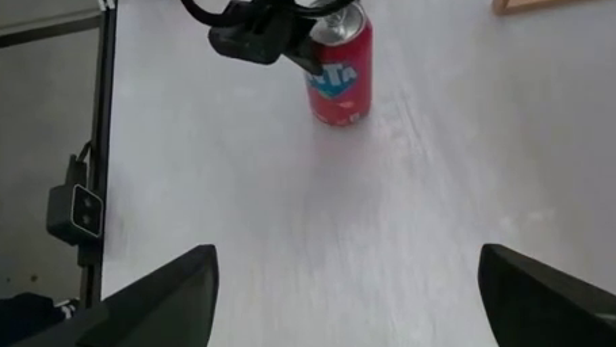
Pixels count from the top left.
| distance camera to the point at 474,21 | 51.3 cm. |
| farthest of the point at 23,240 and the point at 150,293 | The point at 23,240. |
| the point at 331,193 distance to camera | 43.1 cm. |
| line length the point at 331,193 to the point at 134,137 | 23.0 cm. |
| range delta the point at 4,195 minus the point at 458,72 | 100.1 cm. |
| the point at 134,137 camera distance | 49.0 cm. |
